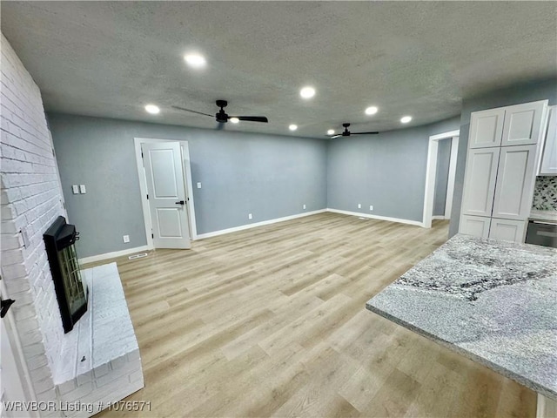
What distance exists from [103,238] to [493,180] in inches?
224

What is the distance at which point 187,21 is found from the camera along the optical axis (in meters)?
1.40

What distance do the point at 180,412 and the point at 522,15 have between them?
3326 millimetres

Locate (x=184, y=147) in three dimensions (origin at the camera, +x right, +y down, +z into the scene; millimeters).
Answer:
(-1855, -1217, 4383)

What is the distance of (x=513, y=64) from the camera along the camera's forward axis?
6.85ft

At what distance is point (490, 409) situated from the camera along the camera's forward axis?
4.40ft

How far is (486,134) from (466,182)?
580 millimetres

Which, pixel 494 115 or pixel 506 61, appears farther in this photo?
pixel 494 115

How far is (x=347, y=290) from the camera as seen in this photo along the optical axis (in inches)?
104

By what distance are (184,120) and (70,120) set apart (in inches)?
63.6

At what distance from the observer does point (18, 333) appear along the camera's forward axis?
1132mm

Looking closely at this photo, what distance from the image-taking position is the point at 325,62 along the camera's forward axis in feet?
6.40

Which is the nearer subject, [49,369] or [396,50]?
[49,369]

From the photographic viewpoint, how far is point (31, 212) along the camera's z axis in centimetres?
140

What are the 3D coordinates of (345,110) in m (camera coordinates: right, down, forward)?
(1.07, -1.56, 3.50)

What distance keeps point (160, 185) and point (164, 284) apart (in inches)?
76.9

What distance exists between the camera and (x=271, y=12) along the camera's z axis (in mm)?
1345

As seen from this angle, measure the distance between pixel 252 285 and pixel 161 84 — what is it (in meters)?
2.52

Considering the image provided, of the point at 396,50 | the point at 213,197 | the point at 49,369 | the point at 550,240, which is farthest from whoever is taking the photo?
the point at 213,197

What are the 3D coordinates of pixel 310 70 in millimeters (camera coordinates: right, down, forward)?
(304, -1319, 2113)

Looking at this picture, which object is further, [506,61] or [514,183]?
[514,183]

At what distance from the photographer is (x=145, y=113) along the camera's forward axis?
3.40 m

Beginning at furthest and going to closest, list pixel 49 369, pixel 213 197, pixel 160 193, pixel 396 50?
pixel 213 197, pixel 160 193, pixel 396 50, pixel 49 369
